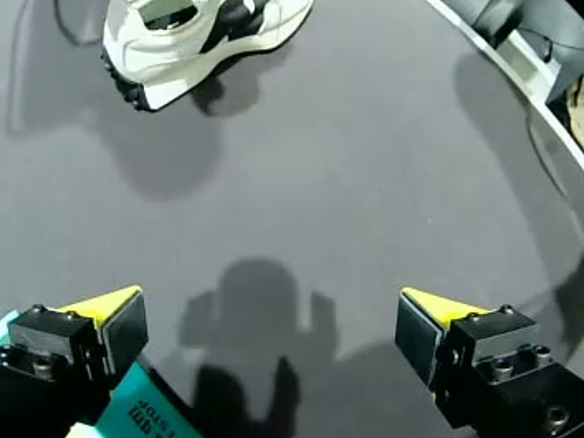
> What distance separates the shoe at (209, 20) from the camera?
28.0 centimeters
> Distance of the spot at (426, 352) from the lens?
9.6 centimeters
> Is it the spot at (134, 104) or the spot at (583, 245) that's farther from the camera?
The spot at (583, 245)
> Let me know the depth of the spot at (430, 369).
9.2 centimeters
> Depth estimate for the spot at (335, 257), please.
32.8 centimeters
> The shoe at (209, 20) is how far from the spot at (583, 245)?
57.2 centimeters
